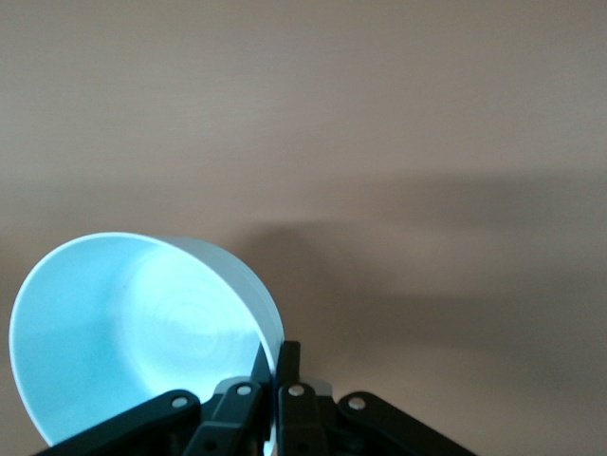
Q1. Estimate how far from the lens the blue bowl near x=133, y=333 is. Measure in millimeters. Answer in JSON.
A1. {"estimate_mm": 186}

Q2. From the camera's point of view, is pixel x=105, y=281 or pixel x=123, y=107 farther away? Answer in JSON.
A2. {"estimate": "pixel x=123, y=107"}

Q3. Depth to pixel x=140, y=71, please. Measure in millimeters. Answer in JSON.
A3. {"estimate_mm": 230}

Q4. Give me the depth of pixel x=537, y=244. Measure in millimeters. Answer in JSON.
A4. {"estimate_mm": 211}

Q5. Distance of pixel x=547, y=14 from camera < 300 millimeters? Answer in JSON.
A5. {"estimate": true}

